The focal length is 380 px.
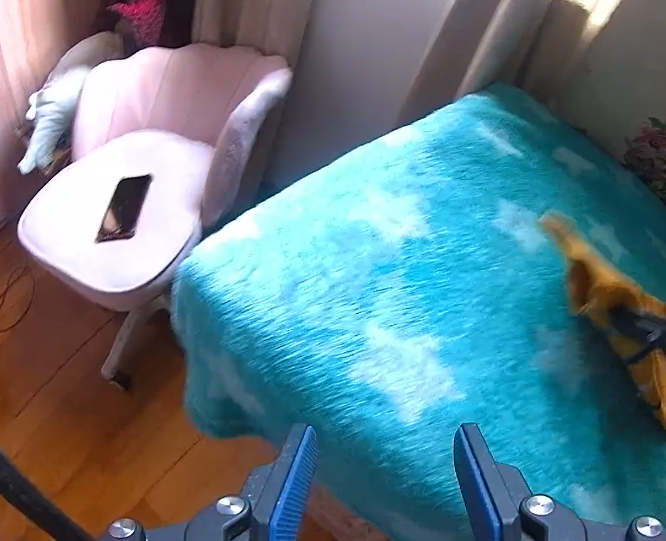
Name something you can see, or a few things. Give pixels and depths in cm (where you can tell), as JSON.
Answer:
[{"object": "teal blanket", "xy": [391, 302], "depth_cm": 21.2}, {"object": "wooden floor", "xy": [59, 388]}]

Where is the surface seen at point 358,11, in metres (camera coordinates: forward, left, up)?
(0.624, -0.027, 0.522)

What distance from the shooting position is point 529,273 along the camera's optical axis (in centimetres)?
24.5

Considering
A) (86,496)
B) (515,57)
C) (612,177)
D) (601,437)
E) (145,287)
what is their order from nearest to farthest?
1. (601,437)
2. (612,177)
3. (515,57)
4. (145,287)
5. (86,496)

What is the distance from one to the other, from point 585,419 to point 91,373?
1087mm

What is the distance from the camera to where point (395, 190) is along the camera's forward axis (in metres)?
0.266

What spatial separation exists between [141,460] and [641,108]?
1.143m

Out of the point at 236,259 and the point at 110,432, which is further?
the point at 110,432

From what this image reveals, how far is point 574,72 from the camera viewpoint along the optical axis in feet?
1.198

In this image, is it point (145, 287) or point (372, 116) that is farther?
point (372, 116)

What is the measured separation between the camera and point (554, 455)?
16.8 centimetres

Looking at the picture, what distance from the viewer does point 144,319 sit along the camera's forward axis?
889 millimetres

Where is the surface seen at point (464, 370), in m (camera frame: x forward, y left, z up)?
(0.194, -0.072, -0.054)

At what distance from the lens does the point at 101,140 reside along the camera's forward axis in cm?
73.7

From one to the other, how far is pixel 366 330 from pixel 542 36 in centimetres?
50.8

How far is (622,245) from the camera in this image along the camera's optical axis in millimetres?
290

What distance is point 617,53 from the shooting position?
283 millimetres

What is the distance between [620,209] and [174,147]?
816 mm
